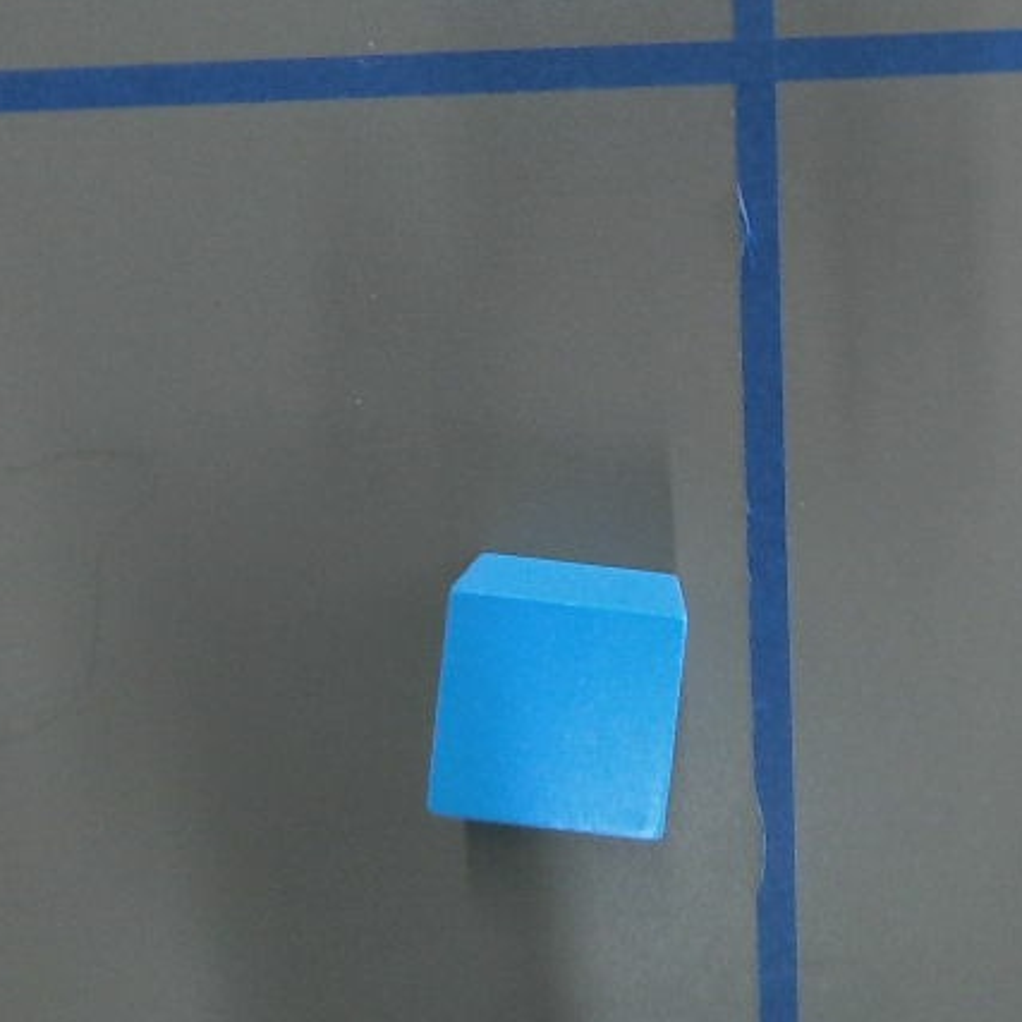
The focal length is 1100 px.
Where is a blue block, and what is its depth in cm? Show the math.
Location: (561, 652)
Opposite edges: (442, 682), (675, 708)
Size in the image = sqrt((675 - 442)**2 + (708 - 682)**2) = 234 px
Physical size ~ 5.0 cm
Distance from the camera = focal length * physical size / size in the image = 1100 * 5.0 / 234 = 23.5 cm
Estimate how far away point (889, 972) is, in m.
0.29
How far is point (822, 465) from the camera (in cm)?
27.7
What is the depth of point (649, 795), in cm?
23.5
